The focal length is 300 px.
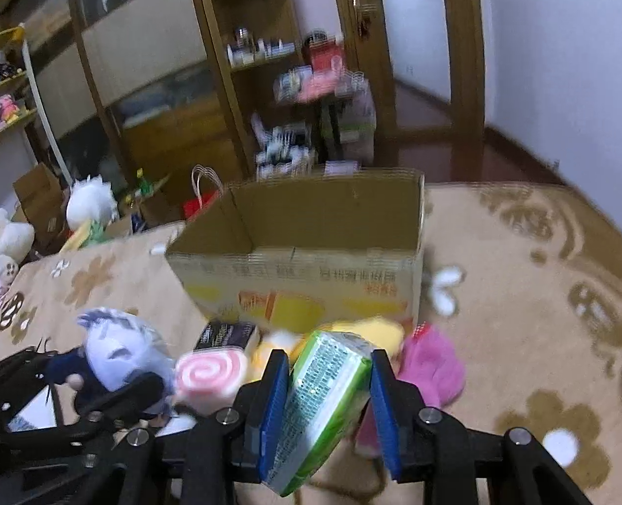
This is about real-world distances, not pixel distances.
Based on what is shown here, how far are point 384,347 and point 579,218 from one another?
0.450 metres

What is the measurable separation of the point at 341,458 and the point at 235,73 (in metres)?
1.456

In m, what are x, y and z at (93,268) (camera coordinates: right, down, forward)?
(-0.485, 0.021, 0.549)

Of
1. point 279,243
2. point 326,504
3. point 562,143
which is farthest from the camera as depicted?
point 562,143

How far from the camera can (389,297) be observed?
220 mm

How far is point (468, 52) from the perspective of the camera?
1461 millimetres

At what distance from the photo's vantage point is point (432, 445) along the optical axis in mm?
60

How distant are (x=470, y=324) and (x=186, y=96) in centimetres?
154.8

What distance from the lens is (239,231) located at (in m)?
0.406

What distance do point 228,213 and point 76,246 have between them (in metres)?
0.795

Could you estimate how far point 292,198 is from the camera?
364 millimetres

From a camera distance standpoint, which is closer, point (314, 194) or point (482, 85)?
point (314, 194)

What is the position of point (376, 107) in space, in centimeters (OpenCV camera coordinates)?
(40.6, -94.5, 177.6)

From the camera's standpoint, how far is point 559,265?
280mm

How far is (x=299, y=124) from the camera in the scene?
1.499 meters

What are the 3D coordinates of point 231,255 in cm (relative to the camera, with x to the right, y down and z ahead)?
(-10.5, 0.2, 39.1)

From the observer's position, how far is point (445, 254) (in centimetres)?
34.7

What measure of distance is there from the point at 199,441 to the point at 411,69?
213.2cm

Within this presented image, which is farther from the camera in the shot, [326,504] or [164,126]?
[164,126]

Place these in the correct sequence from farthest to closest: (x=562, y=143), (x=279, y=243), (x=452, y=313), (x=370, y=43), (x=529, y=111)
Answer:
(x=370, y=43) → (x=529, y=111) → (x=562, y=143) → (x=279, y=243) → (x=452, y=313)

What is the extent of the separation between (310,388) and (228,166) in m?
1.531

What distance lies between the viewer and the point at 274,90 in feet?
4.279

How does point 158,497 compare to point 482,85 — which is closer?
point 158,497
